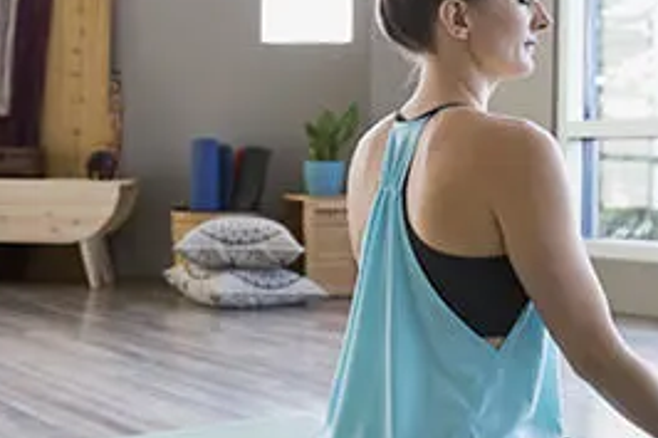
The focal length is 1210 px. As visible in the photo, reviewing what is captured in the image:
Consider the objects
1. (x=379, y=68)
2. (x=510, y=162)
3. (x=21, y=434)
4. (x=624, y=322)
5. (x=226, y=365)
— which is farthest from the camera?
(x=379, y=68)

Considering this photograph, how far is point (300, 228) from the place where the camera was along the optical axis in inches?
220

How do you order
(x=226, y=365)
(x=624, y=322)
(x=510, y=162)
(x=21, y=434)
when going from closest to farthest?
(x=510, y=162)
(x=21, y=434)
(x=226, y=365)
(x=624, y=322)

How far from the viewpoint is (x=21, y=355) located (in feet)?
11.8

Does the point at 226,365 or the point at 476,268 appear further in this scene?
the point at 226,365

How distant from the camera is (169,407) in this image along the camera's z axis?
2880 millimetres

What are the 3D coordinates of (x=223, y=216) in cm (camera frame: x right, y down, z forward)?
(-46, -1, 525)

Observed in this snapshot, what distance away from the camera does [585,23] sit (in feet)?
16.4

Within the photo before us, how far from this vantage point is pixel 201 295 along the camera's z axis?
15.9 ft

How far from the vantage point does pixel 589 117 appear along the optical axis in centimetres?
501

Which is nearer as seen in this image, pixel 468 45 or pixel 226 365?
pixel 468 45

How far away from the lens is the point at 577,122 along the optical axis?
495 centimetres

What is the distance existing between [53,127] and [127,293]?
1.10 meters

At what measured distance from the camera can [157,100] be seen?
5926mm

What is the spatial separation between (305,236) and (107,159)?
100 cm

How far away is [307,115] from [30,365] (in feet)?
8.61

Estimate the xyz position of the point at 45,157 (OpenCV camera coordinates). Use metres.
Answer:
(-1.38, -0.30, 5.86)

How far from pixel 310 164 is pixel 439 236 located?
147 inches

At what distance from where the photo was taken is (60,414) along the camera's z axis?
2.78m

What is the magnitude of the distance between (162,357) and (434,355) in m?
2.17

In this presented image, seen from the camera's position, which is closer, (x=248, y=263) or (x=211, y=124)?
(x=248, y=263)

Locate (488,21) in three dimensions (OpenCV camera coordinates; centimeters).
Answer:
(21, -26, 159)

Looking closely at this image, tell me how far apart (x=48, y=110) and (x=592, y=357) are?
4798mm
